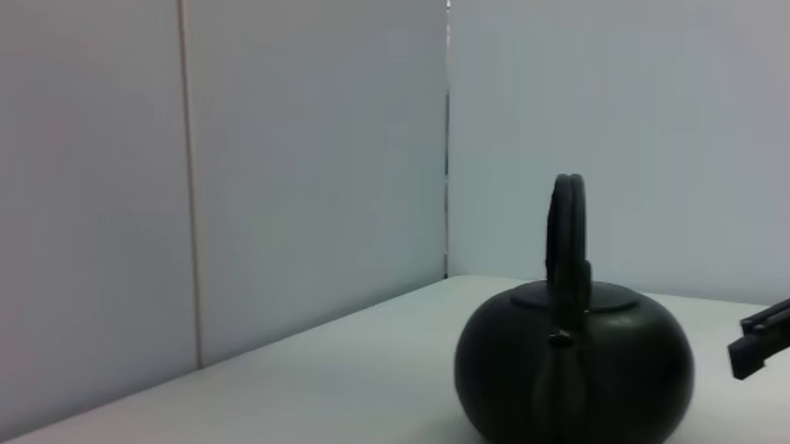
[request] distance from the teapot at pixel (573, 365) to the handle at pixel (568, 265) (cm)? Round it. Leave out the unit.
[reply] 6
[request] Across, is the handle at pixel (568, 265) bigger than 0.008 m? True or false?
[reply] true
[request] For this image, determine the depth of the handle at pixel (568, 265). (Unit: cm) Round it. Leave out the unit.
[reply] 45
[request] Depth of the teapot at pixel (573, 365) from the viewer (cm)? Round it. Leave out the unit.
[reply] 41
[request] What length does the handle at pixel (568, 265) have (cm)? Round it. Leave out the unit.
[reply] 8
